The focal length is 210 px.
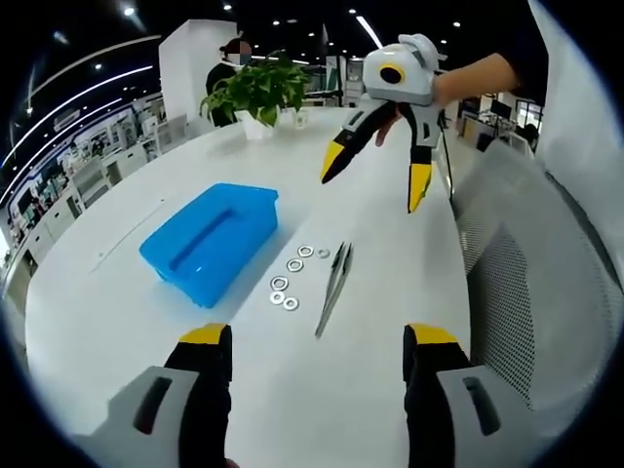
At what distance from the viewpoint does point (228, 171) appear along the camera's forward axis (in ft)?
1.54

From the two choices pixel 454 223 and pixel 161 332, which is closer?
pixel 161 332

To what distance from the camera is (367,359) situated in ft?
0.48

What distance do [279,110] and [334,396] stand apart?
726mm

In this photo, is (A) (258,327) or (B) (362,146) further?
(B) (362,146)

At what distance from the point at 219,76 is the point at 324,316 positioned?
5.147 ft

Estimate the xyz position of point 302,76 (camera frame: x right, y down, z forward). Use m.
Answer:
(-0.046, -0.545, 0.556)

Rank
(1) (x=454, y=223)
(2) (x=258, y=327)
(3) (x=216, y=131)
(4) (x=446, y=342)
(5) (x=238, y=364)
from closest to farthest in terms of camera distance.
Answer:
(4) (x=446, y=342)
(5) (x=238, y=364)
(2) (x=258, y=327)
(1) (x=454, y=223)
(3) (x=216, y=131)

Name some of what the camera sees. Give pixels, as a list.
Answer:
- grey mesh chair [506, 293]

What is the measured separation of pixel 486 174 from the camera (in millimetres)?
264

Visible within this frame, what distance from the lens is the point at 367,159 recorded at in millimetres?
485

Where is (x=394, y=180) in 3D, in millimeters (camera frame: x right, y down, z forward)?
(162, -111, 394)

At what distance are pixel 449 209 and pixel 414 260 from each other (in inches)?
6.57

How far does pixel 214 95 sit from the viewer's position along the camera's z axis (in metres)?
0.54

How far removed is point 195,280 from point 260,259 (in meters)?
0.09

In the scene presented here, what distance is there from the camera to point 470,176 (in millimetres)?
304

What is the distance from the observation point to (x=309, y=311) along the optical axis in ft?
0.61

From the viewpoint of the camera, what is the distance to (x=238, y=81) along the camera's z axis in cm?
50.7
